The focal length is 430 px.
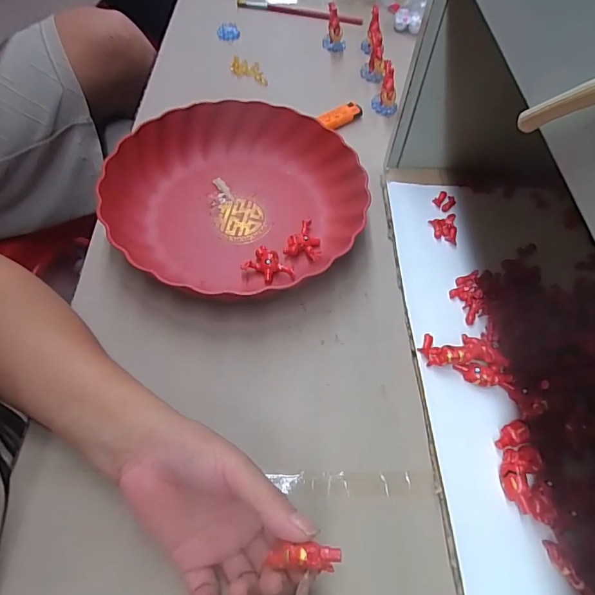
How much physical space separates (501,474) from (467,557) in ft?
0.194

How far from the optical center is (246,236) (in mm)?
437

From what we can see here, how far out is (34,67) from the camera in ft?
1.824

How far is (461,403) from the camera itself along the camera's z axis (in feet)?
1.105

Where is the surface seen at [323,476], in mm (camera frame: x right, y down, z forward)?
(19, 132, 318)

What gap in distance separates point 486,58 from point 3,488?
1.712 feet

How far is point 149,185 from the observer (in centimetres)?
45.1

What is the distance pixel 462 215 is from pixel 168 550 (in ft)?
1.265

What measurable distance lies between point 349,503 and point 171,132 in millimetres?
403

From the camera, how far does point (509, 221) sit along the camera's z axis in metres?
0.438

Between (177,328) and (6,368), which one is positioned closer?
(6,368)

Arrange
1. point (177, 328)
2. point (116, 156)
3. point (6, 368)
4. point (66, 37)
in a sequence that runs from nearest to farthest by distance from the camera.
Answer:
point (6, 368)
point (177, 328)
point (116, 156)
point (66, 37)

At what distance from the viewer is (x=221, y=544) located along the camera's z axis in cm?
27.2

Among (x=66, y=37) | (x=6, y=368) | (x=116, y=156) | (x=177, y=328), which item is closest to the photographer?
(x=6, y=368)

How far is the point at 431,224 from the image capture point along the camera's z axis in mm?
430

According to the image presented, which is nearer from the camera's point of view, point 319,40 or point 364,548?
point 364,548

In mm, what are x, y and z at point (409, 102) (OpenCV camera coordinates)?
(108, -188, 417)

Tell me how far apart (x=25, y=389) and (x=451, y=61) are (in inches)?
17.14

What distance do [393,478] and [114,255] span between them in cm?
29.6

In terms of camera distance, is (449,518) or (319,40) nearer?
(449,518)

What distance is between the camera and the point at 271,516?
0.793 ft

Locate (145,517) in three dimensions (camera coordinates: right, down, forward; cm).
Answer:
(-9.3, 13.5, 26.6)

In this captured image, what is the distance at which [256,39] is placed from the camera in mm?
686
